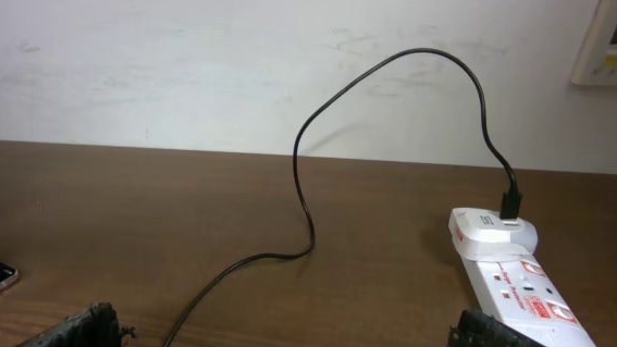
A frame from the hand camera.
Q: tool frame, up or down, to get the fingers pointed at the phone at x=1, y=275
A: down
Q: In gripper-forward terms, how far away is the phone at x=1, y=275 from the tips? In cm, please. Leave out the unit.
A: 21.4
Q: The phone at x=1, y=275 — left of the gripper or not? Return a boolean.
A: True
